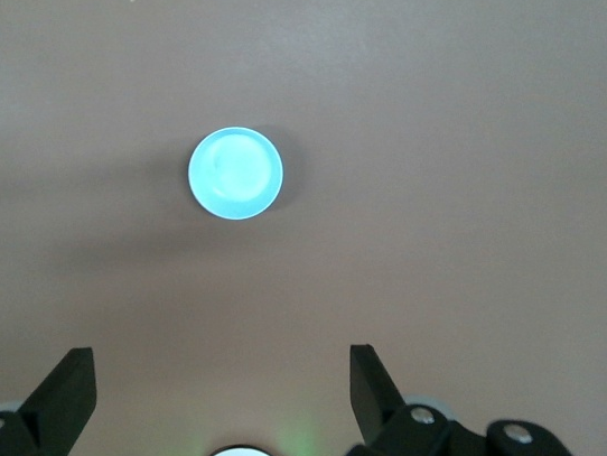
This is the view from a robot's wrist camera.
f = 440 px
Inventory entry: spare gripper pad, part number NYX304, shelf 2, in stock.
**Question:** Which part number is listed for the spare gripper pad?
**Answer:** NYX304

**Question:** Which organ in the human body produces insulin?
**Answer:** The pancreas

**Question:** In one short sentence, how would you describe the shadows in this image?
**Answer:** The shadows are soft and faint.

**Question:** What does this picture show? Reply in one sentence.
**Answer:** A round, light blue dish sits on a plain greyish-brown surface, with black gripper fingers at the lower edge and part of a pale, dark-rimmed round object at the bottom.

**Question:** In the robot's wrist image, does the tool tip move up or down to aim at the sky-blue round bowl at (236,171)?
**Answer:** up

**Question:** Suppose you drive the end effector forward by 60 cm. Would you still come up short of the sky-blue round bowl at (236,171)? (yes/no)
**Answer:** no

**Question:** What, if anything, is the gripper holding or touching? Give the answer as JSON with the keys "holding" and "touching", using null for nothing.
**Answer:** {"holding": null, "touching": null}

